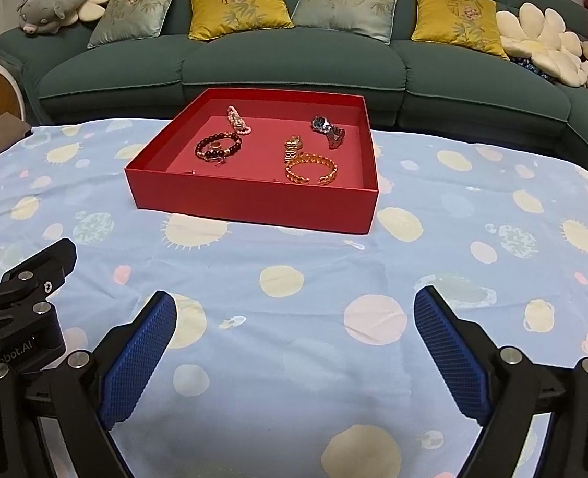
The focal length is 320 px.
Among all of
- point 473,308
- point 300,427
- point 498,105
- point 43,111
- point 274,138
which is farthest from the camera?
point 43,111

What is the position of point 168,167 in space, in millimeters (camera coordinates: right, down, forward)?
(-155, -86, 368)

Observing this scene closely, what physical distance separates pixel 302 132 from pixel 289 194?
7.92 inches

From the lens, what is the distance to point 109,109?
3.197 ft

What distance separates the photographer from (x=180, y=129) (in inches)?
15.11

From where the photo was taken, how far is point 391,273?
0.26 m

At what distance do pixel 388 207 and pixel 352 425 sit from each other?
8.60 inches

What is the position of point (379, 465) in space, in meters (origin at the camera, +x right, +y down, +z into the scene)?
(0.051, 0.138, 0.154)

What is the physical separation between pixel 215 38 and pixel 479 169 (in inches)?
44.17

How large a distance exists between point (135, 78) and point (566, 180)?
1189mm

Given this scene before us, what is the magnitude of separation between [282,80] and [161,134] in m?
0.64

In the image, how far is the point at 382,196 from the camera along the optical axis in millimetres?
336

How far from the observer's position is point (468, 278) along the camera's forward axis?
25.4 cm

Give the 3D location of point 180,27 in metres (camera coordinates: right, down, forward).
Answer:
(-0.522, -0.940, 1.155)

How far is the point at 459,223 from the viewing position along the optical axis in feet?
1.01

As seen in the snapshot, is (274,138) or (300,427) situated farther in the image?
(274,138)

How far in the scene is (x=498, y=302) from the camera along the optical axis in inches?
9.20

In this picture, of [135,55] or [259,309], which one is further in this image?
[135,55]

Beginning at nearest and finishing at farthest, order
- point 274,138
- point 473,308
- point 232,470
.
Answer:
1. point 232,470
2. point 473,308
3. point 274,138

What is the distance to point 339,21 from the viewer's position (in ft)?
3.45

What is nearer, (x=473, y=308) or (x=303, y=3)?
(x=473, y=308)

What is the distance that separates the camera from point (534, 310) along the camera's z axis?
223 millimetres

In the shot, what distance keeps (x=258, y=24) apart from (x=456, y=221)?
1.15 meters
